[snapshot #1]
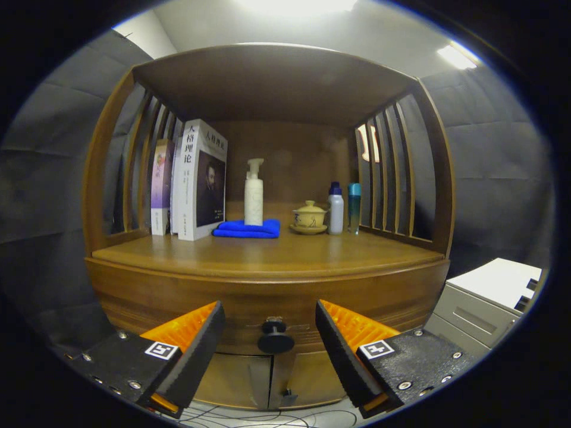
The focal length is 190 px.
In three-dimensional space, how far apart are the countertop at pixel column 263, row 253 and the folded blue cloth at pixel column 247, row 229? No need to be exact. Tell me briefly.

They're about 13 centimeters apart.

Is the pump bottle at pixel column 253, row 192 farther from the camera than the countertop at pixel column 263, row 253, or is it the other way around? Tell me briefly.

Probably the pump bottle.

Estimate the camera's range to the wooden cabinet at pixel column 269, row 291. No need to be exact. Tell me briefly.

About 18 centimeters.

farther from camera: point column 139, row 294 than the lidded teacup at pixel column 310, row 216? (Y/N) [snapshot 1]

N

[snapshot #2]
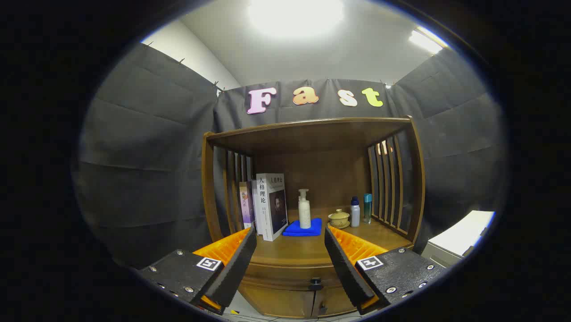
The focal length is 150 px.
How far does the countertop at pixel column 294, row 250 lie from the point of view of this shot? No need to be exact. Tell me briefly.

Roughly 36 centimeters.

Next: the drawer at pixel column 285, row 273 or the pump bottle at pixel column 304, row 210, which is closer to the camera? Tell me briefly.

It looks like the drawer is nearer.

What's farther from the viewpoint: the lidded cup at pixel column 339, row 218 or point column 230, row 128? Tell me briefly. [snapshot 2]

Farther: point column 230, row 128

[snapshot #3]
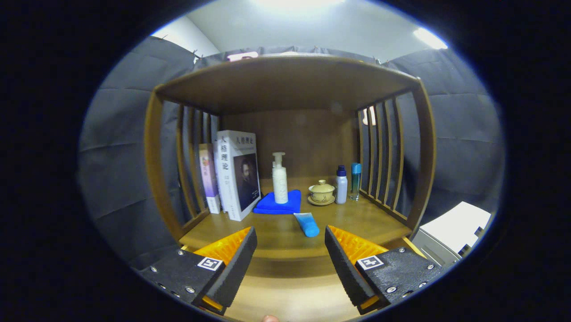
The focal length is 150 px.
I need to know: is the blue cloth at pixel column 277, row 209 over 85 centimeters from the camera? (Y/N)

N

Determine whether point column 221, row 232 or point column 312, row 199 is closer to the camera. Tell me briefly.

Point column 221, row 232, it seems.

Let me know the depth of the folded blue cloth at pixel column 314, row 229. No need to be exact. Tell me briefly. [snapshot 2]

I'd say 48 centimeters.

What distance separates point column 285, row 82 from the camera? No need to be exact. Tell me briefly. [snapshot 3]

About 26 centimeters from the camera.

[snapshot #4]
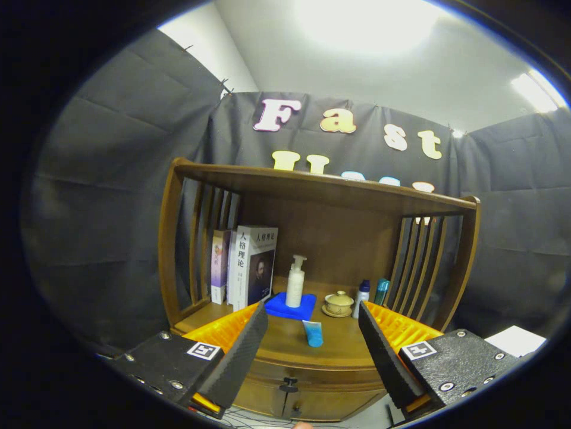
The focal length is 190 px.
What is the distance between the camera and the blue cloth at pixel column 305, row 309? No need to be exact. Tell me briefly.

Approximately 48 centimeters.

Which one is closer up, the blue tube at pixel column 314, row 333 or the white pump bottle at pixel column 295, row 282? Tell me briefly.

It's the blue tube.

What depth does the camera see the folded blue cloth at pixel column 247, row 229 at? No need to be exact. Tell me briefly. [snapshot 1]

It's about 40 centimeters away.

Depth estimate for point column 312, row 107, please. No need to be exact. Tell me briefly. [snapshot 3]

Its depth is about 47 centimeters.

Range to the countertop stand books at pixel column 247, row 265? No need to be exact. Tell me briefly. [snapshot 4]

That's 42 centimeters.

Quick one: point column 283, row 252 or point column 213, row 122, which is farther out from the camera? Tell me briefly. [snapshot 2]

It's point column 213, row 122.

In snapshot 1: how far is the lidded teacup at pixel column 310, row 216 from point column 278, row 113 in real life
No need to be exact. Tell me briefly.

Approximately 34 centimeters.

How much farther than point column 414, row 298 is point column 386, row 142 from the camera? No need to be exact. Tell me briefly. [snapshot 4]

Around 71 centimeters, I think.

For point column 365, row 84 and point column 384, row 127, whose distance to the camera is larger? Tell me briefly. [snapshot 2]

Point column 365, row 84 is the farther one.

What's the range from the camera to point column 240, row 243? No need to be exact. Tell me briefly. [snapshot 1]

The camera is 33 centimeters from point column 240, row 243.

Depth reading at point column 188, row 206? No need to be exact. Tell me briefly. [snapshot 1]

About 32 centimeters.

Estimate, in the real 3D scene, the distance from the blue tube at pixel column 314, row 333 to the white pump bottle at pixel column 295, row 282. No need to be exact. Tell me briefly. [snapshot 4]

They're about 18 centimeters apart.

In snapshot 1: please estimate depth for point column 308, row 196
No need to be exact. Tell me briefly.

Point column 308, row 196 sits about 56 centimeters away.

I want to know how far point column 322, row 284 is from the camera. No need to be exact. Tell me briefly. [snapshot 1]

Point column 322, row 284 sits about 19 centimeters away.

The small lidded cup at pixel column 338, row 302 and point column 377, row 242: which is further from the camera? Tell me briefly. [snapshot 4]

Point column 377, row 242 is further.

